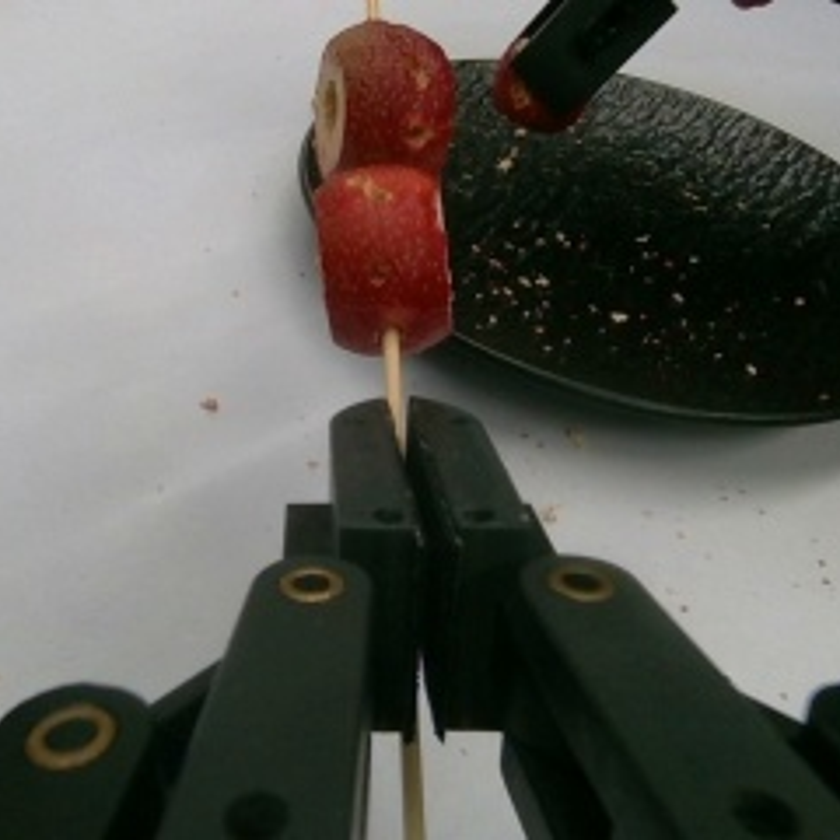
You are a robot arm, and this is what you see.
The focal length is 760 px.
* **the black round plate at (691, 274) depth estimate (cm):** 25
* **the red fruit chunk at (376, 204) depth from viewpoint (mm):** 102
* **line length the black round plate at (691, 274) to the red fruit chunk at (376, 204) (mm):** 185
